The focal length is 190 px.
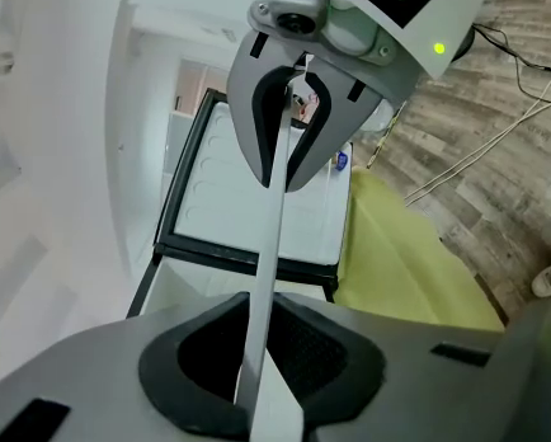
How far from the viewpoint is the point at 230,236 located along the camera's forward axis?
0.417 meters

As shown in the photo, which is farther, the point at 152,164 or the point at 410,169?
the point at 152,164

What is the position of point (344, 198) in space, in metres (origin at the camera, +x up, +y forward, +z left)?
(0.054, 0.471, -0.175)

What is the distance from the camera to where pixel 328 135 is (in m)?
0.117

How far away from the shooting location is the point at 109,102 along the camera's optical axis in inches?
39.48

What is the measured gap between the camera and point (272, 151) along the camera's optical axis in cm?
13.8

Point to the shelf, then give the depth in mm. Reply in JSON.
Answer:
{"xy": [274, 244], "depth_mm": 108}

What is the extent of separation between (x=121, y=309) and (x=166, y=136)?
10.636 ft

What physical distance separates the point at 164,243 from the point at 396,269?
49.0cm

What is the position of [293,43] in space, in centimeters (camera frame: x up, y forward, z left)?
(9.8, 8.2, -1.3)

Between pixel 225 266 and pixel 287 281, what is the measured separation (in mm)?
168

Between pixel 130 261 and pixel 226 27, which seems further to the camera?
pixel 130 261

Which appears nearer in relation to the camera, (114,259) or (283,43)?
(283,43)

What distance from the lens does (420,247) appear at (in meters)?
0.457

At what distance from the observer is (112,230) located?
1.781 meters

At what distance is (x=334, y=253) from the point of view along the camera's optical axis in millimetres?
447

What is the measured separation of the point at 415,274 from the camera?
343 mm
